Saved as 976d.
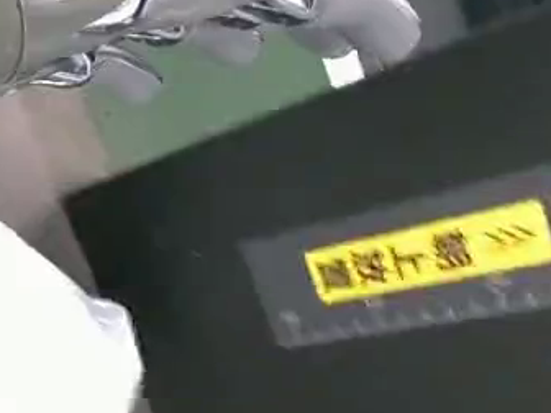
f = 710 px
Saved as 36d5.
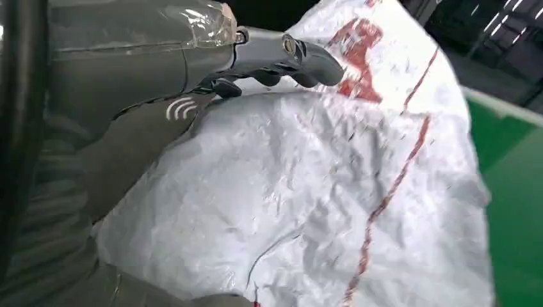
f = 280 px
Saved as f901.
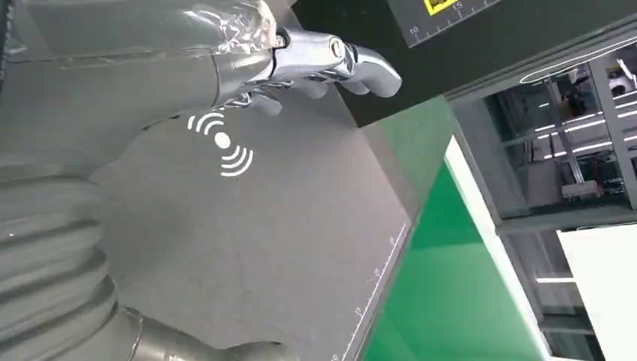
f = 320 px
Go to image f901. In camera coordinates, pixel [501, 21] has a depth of 25 centimetres.
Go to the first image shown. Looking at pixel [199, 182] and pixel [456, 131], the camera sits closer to pixel [456, 131].
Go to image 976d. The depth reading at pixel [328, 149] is 26 centimetres.
